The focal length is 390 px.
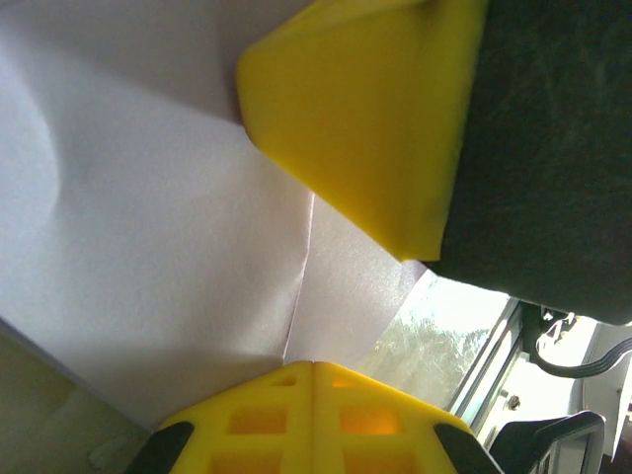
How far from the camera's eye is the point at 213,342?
2.91 inches

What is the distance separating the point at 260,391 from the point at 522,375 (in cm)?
25.2

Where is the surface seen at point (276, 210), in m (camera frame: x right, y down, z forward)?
(-0.007, -0.006, 0.078)

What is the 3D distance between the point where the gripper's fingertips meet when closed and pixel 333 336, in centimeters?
1.3

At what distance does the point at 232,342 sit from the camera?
0.077 meters

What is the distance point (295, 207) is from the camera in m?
0.082

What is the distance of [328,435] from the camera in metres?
0.061

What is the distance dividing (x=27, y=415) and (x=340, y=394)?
1.97 inches

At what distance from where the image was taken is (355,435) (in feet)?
0.199

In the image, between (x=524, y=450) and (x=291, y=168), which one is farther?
(x=524, y=450)

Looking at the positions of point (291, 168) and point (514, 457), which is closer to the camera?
point (291, 168)

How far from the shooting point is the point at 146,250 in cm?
6.1

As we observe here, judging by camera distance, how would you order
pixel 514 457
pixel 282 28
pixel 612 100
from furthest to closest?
pixel 514 457
pixel 282 28
pixel 612 100

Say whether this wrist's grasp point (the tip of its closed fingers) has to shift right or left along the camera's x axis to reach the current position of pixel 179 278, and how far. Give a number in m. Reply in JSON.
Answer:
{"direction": "left", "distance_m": 0.023}

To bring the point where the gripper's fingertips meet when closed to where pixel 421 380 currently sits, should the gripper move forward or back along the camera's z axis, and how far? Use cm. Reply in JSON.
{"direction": "forward", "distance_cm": 5.4}

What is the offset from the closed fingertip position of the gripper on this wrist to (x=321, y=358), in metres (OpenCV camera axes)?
(0.002, -0.004, 0.006)

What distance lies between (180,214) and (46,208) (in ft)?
0.062

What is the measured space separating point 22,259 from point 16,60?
0.079 feet

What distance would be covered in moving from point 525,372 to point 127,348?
0.281 metres

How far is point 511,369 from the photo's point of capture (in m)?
0.242

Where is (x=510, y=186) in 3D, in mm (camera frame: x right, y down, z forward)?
(23, -6, 44)

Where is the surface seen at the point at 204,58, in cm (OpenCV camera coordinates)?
(-1.7, -2.9, 6.1)

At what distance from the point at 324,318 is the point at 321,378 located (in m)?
0.019

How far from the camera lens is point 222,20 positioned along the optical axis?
0.062m

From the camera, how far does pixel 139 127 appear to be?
0.185 ft

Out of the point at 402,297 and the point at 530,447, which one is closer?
the point at 402,297

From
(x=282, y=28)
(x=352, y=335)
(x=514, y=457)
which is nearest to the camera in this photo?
(x=282, y=28)
